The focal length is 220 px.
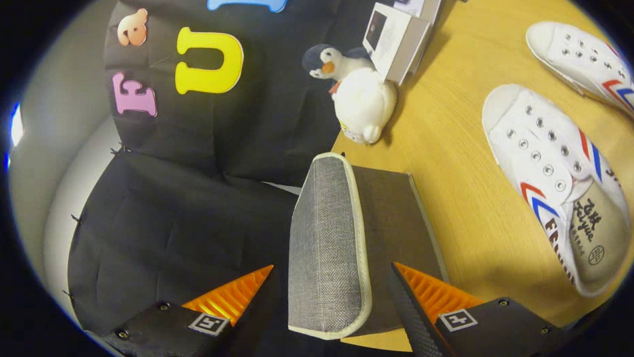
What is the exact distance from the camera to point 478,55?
0.208 meters

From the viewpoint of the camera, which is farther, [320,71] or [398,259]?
[320,71]

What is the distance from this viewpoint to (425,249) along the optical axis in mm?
251

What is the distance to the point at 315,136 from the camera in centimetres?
93.9

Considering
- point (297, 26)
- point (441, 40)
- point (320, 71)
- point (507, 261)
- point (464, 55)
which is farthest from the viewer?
point (297, 26)

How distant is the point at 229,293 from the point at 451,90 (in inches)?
15.42

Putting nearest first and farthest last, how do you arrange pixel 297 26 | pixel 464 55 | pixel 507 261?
pixel 507 261 < pixel 464 55 < pixel 297 26

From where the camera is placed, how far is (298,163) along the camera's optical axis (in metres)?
1.078

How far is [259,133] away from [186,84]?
42.9 cm

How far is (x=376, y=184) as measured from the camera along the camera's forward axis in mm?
299

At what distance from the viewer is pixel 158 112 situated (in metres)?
0.850

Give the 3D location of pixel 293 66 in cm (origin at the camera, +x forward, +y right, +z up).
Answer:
(69.7, -9.0, 45.7)

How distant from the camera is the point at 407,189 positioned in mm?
323

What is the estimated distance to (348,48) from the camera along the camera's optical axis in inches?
24.44

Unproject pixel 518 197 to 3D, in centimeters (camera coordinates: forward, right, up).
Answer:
(16.2, 21.2, -2.2)

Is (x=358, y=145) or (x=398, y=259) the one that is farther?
(x=358, y=145)

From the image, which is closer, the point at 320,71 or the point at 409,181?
the point at 409,181

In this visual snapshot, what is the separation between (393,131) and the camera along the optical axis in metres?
0.453

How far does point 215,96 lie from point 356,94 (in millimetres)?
661

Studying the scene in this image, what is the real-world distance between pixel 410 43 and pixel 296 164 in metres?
0.854

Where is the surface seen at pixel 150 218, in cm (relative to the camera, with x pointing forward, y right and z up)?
(82.4, -80.1, -21.3)

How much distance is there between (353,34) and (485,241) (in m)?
0.745

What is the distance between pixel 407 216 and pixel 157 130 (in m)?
1.230
